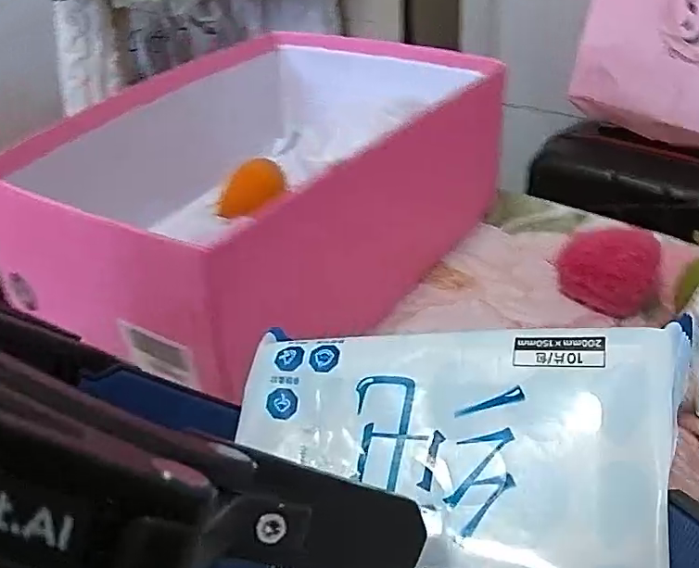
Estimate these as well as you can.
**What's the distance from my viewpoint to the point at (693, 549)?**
4.2 in

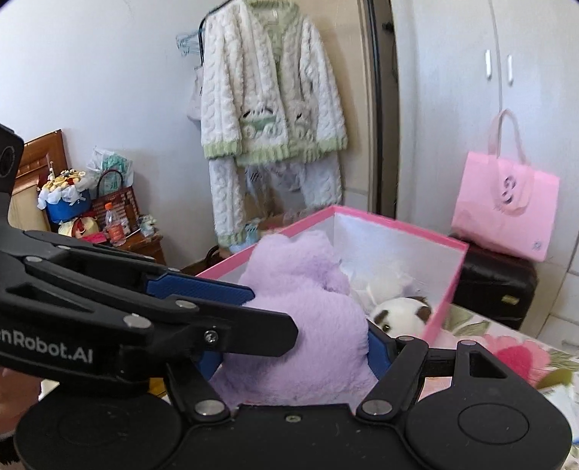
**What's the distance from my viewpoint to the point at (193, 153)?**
56.2 in

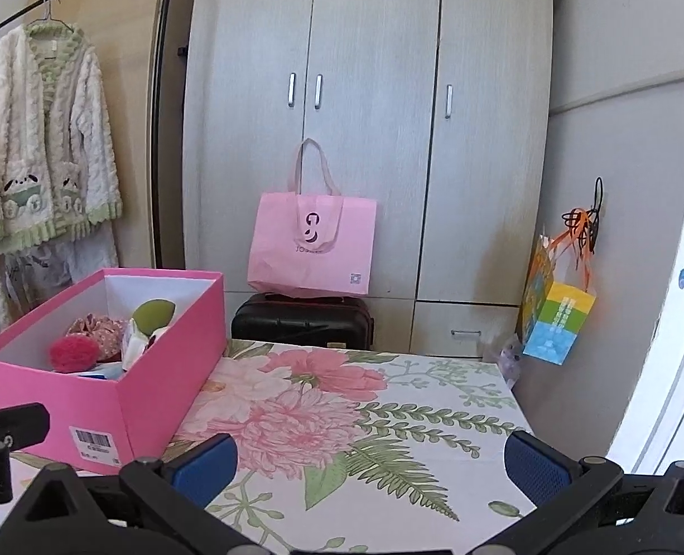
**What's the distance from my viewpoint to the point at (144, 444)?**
12.4 in

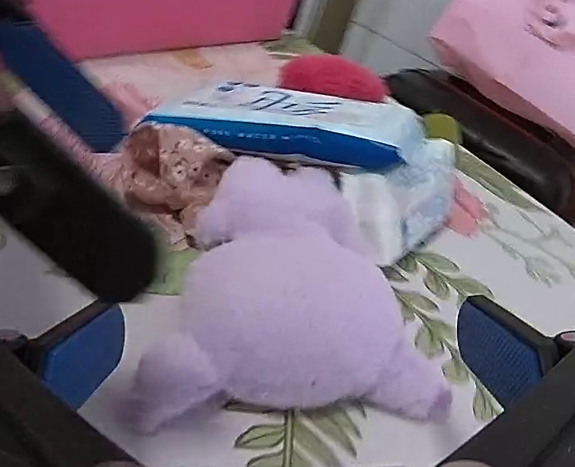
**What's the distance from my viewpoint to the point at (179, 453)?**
6.6 in

